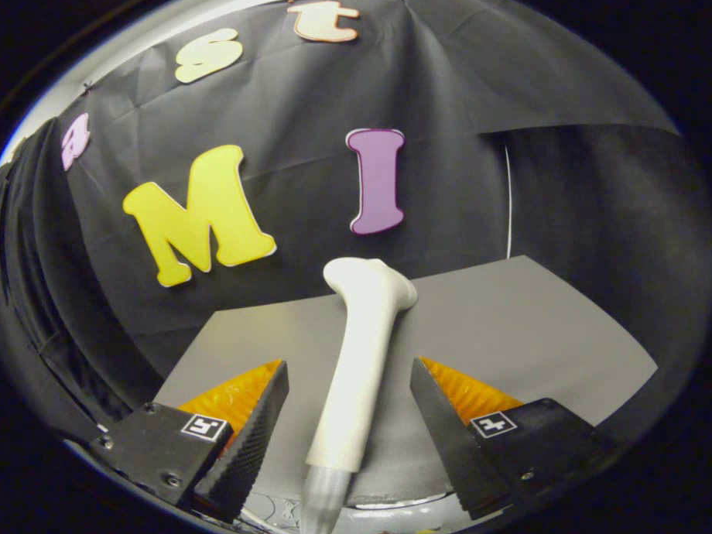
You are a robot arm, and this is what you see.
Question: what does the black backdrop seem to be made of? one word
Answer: Fabric

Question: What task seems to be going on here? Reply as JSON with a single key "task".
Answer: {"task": "positioning a gripper around a white bone-shaped object, possibly to grasp it"}

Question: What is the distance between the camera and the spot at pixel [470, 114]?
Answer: 41.8 centimetres.

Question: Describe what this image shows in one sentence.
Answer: A fisheye view of two gripper fingers on either side of a white bone-shaped object with a grey end, over a grey surface, with colourful letters on a black cloth backdrop.

